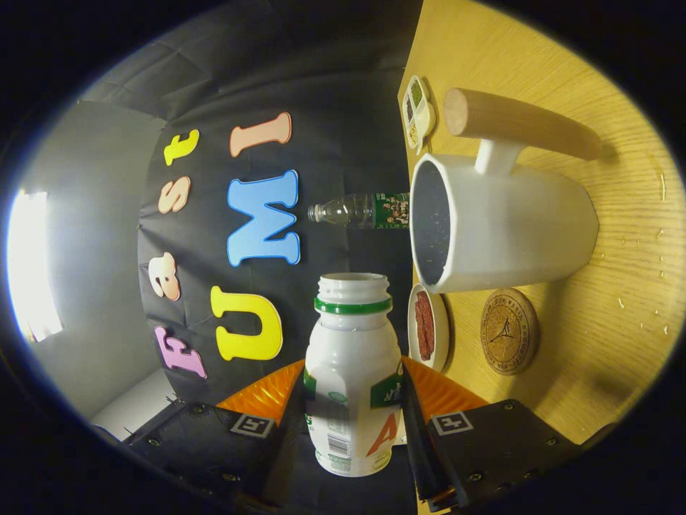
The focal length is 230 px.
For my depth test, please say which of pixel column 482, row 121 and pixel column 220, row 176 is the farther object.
Pixel column 220, row 176.
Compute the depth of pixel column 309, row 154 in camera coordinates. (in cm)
75.2cm.
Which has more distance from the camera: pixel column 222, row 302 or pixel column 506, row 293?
Pixel column 222, row 302.
